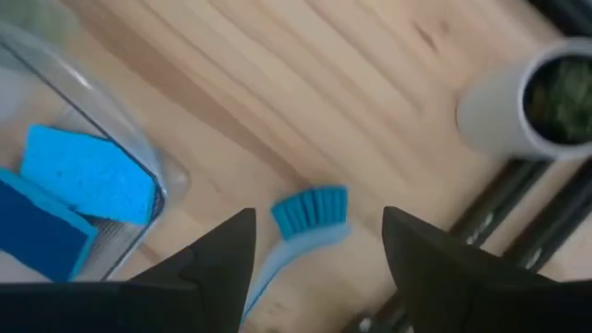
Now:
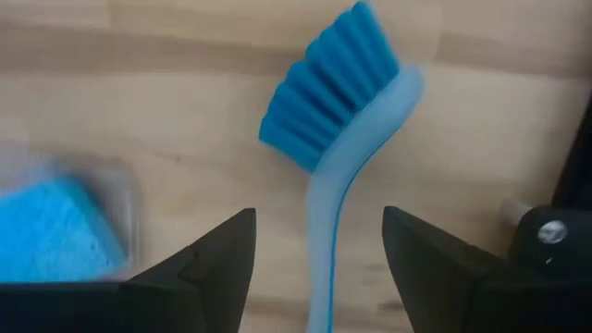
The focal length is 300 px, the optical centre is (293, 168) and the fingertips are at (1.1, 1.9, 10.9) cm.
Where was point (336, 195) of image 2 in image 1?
[288, 257]
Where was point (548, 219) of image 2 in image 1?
[366, 319]
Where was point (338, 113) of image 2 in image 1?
[311, 221]
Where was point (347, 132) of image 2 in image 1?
[310, 231]
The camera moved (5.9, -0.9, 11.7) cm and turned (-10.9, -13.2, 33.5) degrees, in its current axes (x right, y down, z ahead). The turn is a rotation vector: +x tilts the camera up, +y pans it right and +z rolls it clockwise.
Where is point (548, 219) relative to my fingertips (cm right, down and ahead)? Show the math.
In image 1: (366, 319)
Lens distortion: small
Without the rotation = (366, 319) rotated by (10.9, 13.2, -33.5) degrees = (496, 181)
Disparity in x = 496 - 548 = -52 px
Pixels from centre = 496 - 293 = 203 px
Depth = (focal length × move right - pixels from centre × move ahead) / disparity = (300 × 5.9 - 203 × 11.7) / (-52) = (1770 - 2375.1) / (-52) = -605.1 / (-52) = 11.6 cm
Right of the camera ≈ 10.0 cm
Down from the camera ≈ 2.0 cm
Offset = (right, down, depth) - fingertips = (10.0, 2.0, 11.6) - (1.1, 1.9, 10.9) = (8.9, 0.1, 0.7) cm
If I closed now, would that point be between the fingertips? no
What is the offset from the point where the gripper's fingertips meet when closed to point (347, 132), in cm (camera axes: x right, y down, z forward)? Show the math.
In image 1: (310, 231)
Lens distortion: small
Without the rotation = (310, 231) rotated by (10.9, 13.2, -33.5) degrees = (394, 137)
Disparity in x = 394 - 347 = 47 px
Pixels from centre = 394 - 293 = 101 px
Depth = (focal length × move right - pixels from centre × move ahead) / disparity = (300 × 5.9 - 101 × 11.7) / 47 = (1770 - 1181.7) / 47 = 588.3 / 47 = 12.5 cm
Right of the camera = (x - centre x) × depth / focal length = (347 - 293) × 12.5 / 300 = 2.2 cm
Down from the camera = (y - centre y) × depth / focal length = (132 - 168) × 12.5 / 300 = -1.5 cm
Offset = (right, down, depth) - fingertips = (2.2, -1.5, 12.5) - (1.1, 1.9, 10.9) = (1.1, -3.4, 1.6) cm
If I closed now, would that point be between the fingertips? no
